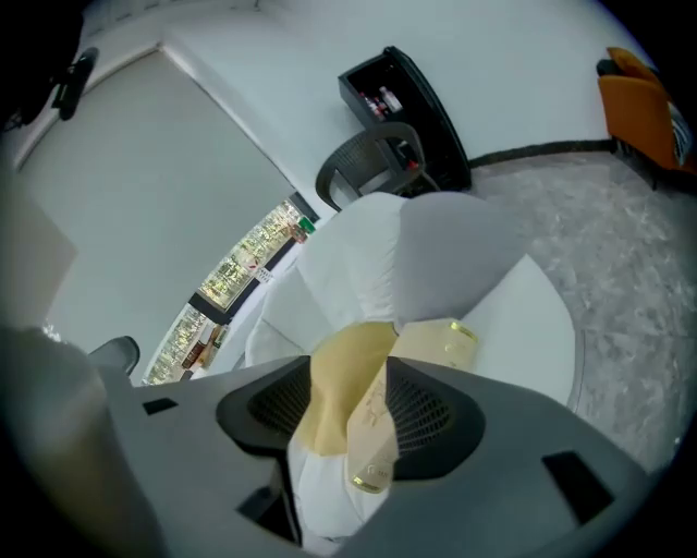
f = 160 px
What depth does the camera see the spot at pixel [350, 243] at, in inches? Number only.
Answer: 19.0
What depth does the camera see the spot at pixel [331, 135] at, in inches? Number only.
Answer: 36.3
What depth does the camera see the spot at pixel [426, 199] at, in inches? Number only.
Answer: 12.1
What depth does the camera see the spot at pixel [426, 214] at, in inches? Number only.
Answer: 11.9
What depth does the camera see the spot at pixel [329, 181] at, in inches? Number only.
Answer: 33.0
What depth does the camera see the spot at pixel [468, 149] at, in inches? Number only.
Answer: 39.4
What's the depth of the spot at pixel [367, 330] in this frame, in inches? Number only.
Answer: 15.5
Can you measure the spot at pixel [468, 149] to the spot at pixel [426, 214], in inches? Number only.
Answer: 57.9
